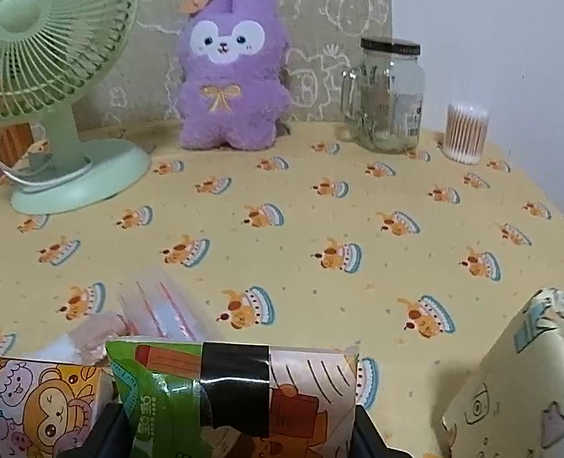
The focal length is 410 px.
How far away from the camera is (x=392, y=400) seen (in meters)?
0.199

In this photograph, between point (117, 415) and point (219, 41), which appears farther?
point (219, 41)

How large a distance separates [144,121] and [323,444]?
0.585m

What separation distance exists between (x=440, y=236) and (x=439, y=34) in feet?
1.202

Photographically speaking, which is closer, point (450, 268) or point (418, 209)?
point (450, 268)

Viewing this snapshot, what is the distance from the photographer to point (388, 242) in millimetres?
327

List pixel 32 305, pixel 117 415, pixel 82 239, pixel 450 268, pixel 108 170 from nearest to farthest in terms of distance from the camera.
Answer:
pixel 117 415 < pixel 32 305 < pixel 450 268 < pixel 82 239 < pixel 108 170

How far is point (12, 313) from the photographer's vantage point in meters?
0.251

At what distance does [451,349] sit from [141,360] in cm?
19.7

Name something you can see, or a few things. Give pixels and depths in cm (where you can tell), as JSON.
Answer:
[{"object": "purple plush toy", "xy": [231, 72], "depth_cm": 45.7}, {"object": "table", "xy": [304, 251], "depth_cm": 31.4}, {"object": "yellow pack", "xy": [12, 417], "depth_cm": 9.3}, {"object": "glass jar", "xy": [391, 92]}, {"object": "cotton-swab tub", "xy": [467, 132], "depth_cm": 47.9}, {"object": "green desk fan", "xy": [19, 46], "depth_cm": 26.0}]

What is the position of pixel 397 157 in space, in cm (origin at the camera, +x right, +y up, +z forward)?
(14.5, 9.3, 49.6)

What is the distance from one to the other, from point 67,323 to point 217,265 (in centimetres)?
11.7

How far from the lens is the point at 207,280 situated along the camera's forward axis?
28.4 cm

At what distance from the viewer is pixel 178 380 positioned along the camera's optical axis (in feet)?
0.316

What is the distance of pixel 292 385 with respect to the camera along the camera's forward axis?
0.320ft

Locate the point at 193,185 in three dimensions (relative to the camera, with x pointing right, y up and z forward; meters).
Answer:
(-0.090, 0.047, 0.415)

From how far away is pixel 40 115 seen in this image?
0.326 m

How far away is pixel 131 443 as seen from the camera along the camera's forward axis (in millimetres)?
92
